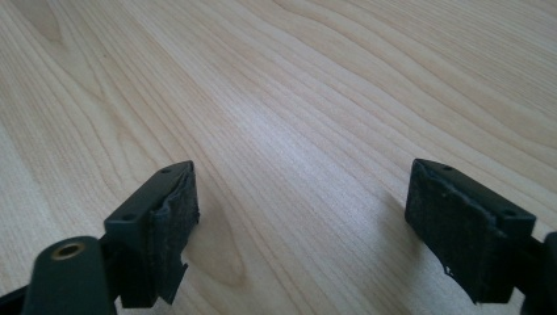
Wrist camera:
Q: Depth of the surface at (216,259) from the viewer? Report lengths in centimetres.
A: Approx. 9.7cm
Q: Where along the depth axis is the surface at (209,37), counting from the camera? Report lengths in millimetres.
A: Approx. 151mm
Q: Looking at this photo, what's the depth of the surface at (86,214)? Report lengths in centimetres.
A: Approx. 10.4cm
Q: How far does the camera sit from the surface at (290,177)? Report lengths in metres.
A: Approx. 0.111m
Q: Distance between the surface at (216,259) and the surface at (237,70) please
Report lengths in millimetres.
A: Approx. 88mm
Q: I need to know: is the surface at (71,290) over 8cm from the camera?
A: No
